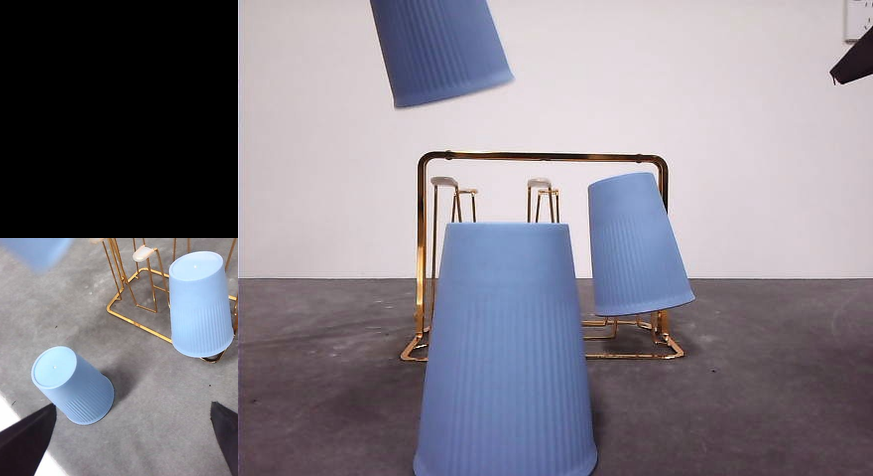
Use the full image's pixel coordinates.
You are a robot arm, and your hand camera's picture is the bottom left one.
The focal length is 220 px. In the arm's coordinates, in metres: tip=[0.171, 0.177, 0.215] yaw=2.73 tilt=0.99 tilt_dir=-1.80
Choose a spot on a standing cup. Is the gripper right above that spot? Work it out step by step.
Standing cup: at (72, 385)
Going straight down, the gripper lands at: (173, 465)
Gap right in the picture ≈ -0.098 m
Gap up in the picture ≈ 0.071 m
Picture right, in the arm's axes = (cos(yaw), sin(yaw)) = (cos(2.73), sin(2.73)) = (-0.916, 0.400)
Picture up, in the arm's axes = (-sin(yaw), cos(yaw)) = (-0.400, -0.916)
Move = gap right · picture right + gap up · picture up = -0.098 · (-0.916, 0.400) + 0.071 · (-0.400, -0.916) = (0.061, -0.104) m
Goal = tip + move = (0.171, 0.177) + (0.061, -0.104) = (0.232, 0.073) m
Distance to move = √(0.061² + (-0.104)²) = 0.121 m
Lined up (within 0.02 m)? 0.121 ≥ 0.02, so no
